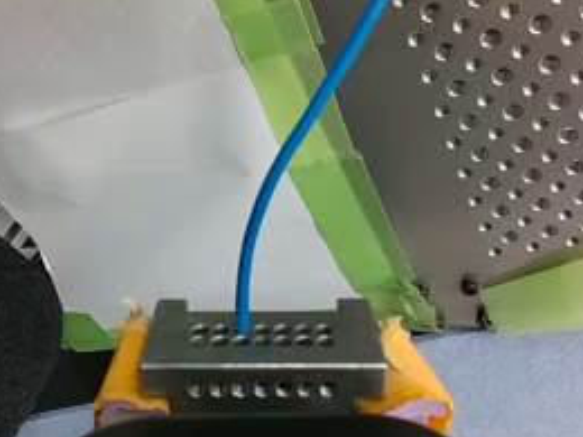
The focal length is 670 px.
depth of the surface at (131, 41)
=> The surface at (131, 41) sits 0.352 m from the camera.
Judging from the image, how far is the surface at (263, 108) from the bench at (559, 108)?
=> distance from the surface at (263, 108) to the bench at (559, 108) is roughly 0.142 m
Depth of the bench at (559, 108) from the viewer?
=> The estimated depth of the bench at (559, 108) from the camera is 0.321 m.
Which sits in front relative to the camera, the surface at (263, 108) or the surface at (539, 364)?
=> In the comparison between the surface at (263, 108) and the surface at (539, 364), the closer to the camera is the surface at (263, 108).
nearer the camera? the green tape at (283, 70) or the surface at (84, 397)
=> Of the two, the green tape at (283, 70) and the surface at (84, 397), the one nearest the camera is the green tape at (283, 70).
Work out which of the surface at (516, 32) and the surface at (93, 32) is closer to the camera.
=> In this photo, of the surface at (516, 32) and the surface at (93, 32), the one closer to the camera is the surface at (516, 32).
